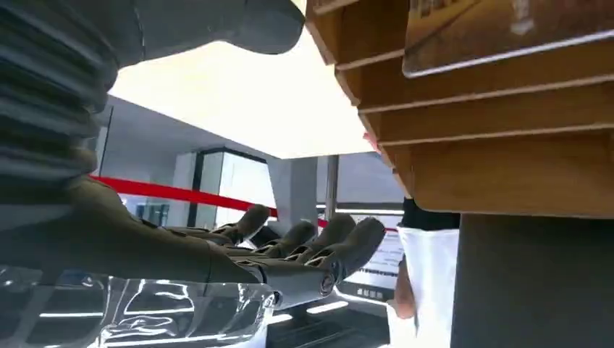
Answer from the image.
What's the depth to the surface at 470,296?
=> I'd say 19.0 cm.
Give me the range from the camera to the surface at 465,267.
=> Estimated at 19.5 cm.
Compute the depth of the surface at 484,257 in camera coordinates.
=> Maybe 19.3 cm.
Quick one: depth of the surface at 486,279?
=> It's roughly 18.9 cm from the lens.
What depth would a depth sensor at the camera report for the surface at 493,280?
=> That's 18.8 cm.
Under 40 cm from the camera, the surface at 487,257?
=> Yep
